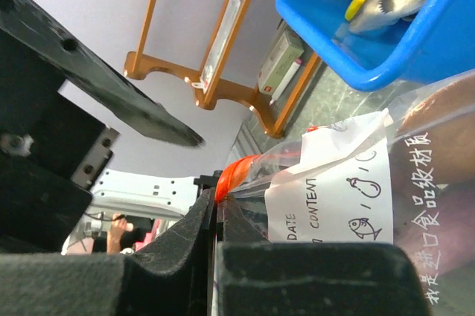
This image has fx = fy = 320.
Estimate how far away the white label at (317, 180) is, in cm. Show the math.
True size ~ 4.6 cm
Edge pixels: (271, 183), (389, 177)
Size in pixels = sqrt((389 - 271)**2 + (183 - 177)**2) = 118 px
Depth = focal length * true size / size in pixels = 320 * 4.6 / 118 = 12.5 cm
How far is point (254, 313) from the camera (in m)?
0.031
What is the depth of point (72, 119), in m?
0.189
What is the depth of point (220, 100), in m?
0.790
